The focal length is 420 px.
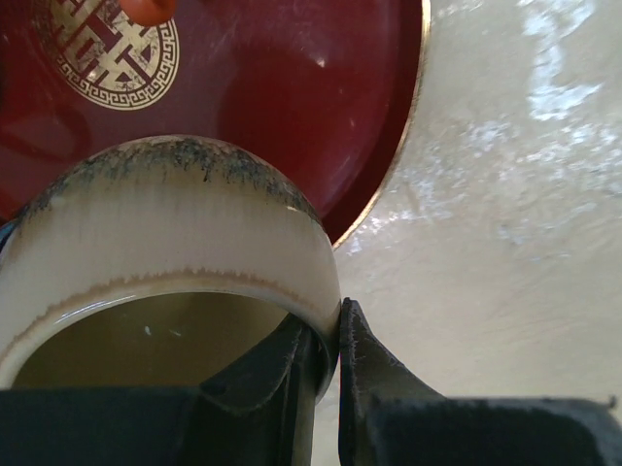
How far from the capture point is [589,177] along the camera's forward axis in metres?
0.212

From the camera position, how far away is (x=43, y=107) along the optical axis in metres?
0.234

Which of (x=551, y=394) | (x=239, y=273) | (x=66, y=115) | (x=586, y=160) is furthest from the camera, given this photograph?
(x=551, y=394)

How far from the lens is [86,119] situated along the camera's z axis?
0.767ft

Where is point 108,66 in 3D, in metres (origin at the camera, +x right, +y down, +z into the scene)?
(-0.100, -0.083, 0.218)

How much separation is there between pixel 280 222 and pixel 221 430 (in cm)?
7.3

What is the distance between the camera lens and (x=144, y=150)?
0.111 m

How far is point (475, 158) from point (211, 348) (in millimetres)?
161

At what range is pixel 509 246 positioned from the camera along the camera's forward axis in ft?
0.785

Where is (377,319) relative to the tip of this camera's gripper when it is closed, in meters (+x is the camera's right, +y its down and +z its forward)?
(0.039, 0.034, 0.133)

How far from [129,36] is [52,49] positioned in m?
0.041

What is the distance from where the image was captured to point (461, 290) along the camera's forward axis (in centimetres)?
26.0

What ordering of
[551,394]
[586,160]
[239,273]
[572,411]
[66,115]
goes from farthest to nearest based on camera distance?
[551,394] > [66,115] > [586,160] > [239,273] > [572,411]

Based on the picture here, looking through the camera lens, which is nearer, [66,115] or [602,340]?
[66,115]

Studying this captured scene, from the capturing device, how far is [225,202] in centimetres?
10.4

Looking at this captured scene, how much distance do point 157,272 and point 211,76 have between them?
0.149m

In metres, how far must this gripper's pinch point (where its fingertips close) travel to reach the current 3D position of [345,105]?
0.107

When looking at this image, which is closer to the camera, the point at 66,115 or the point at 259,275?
the point at 259,275

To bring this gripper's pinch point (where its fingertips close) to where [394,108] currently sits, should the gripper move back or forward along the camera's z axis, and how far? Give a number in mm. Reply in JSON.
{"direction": "forward", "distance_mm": 50}

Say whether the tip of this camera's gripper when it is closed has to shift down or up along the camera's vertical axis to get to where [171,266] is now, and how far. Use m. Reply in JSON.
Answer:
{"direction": "up", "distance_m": 0.018}

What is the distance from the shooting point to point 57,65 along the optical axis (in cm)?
22.2

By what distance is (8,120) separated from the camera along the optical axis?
0.241 m

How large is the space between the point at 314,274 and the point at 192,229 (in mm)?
34

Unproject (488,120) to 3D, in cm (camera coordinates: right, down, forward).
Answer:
(9.1, -5.8, 20.6)

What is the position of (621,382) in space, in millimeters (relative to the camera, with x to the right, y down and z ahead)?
(226, 110, 280)

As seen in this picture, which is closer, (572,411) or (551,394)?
(572,411)
